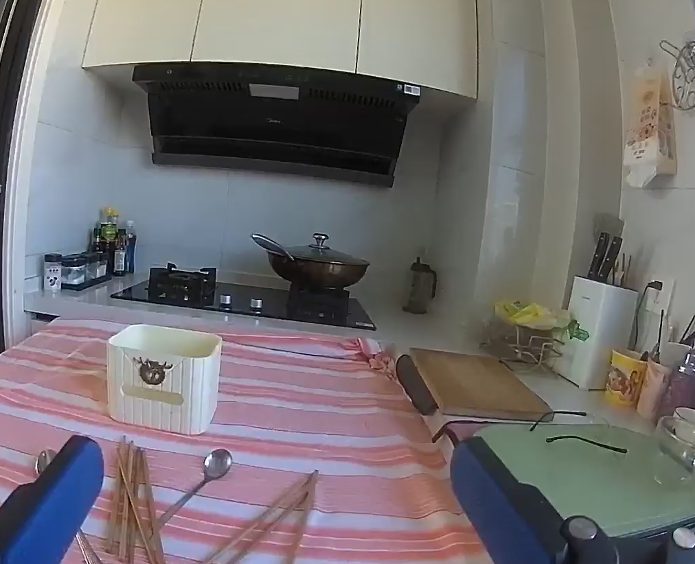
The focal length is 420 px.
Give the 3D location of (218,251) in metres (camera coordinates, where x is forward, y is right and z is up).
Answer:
(1.528, -0.482, 0.118)

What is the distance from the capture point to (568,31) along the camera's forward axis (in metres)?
0.926

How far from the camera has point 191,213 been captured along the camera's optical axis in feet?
4.904

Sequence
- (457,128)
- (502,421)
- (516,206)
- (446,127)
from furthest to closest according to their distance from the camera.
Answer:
1. (446,127)
2. (457,128)
3. (516,206)
4. (502,421)

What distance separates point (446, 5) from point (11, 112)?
132.0 cm

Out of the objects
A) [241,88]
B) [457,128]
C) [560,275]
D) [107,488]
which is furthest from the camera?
[457,128]

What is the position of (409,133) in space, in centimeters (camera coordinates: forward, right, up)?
(154.4, 25.2, 56.8)

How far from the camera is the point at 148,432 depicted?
52.5cm

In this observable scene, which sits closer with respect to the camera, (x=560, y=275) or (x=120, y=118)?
(x=560, y=275)

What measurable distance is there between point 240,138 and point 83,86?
0.575 meters

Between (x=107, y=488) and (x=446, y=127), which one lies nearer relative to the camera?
(x=107, y=488)

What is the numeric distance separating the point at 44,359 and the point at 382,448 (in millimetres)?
669

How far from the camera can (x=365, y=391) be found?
0.821 metres

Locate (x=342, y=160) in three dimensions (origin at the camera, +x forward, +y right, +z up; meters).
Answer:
(1.423, -0.009, 0.421)

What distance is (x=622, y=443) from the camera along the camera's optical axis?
0.515 meters

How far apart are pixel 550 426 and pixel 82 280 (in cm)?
125.4

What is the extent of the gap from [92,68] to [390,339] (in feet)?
4.080

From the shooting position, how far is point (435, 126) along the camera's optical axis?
5.079ft

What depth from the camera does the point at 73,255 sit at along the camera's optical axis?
108.9cm

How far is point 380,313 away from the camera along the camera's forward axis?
1.367m

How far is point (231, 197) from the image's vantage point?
150.7 cm

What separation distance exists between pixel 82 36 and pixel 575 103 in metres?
1.457

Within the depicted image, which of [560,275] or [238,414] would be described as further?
[560,275]
